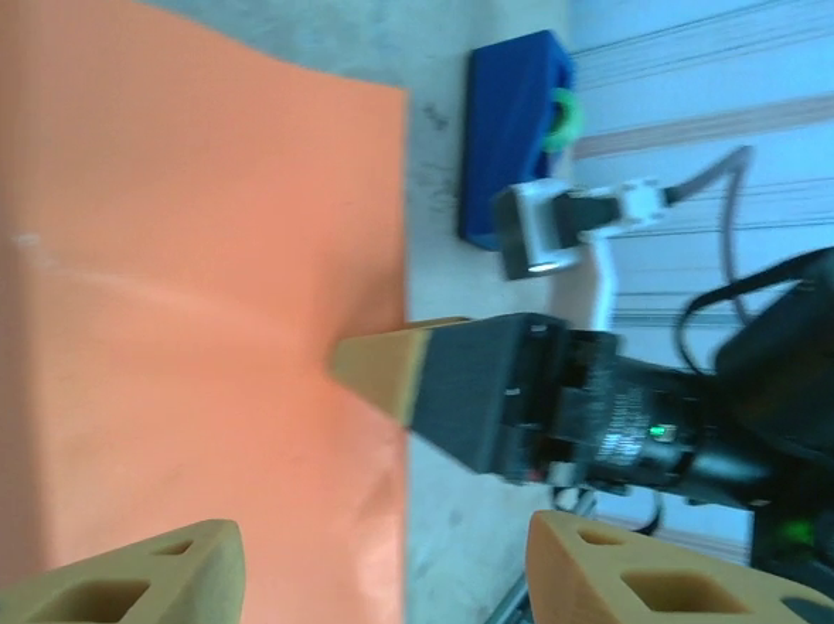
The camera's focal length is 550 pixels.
Checking alignment with the green tape roll seen at x=565, y=133: does the arm go left or right? -> right
Ignoring left-right and up-down, how far ahead of the fingers along the gripper's axis is the green tape roll seen at x=565, y=133? -> approximately 14.6 inches
wrist camera vertical offset from the gripper axis to the green tape roll seen at x=565, y=133 -> up 1.1 inches
